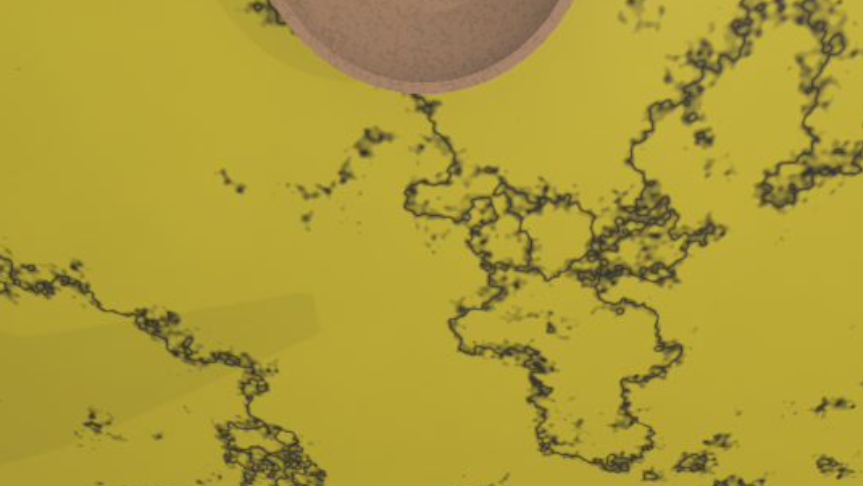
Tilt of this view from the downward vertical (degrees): 30°
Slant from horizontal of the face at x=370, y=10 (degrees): 41°
